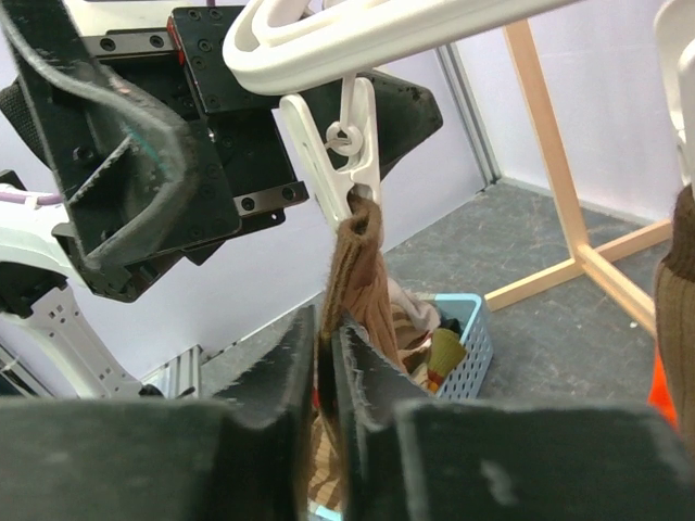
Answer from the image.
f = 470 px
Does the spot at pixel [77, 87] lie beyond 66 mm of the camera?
yes
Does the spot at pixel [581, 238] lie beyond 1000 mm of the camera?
no
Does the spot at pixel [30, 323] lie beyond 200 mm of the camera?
yes
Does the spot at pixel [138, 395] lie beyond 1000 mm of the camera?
no
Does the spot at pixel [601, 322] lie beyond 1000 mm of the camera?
no
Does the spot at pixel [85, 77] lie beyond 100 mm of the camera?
yes
